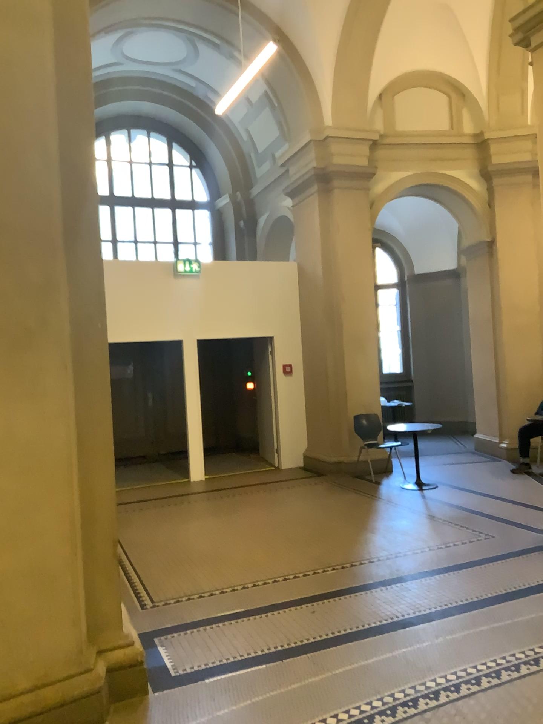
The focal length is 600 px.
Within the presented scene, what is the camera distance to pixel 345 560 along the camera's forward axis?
15.3 feet

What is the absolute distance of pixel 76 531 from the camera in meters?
2.80

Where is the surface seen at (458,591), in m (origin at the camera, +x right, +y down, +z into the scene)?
(1.23, 1.55, 3.96)

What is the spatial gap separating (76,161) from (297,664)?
2.79 metres

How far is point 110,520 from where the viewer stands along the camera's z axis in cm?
306

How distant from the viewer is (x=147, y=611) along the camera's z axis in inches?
151

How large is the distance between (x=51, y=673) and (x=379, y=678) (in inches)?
60.4

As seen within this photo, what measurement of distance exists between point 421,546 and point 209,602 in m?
1.82

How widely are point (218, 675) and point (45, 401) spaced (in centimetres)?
163

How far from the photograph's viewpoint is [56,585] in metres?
2.69

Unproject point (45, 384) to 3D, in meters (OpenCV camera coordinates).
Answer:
(-1.01, 0.14, 2.72)

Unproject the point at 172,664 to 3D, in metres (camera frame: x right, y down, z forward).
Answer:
(-0.51, 1.62, 3.16)

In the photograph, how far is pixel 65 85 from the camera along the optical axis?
288 centimetres

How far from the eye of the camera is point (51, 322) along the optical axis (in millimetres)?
2781

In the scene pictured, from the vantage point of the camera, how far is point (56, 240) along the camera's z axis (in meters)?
2.87

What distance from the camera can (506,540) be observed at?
4812 millimetres
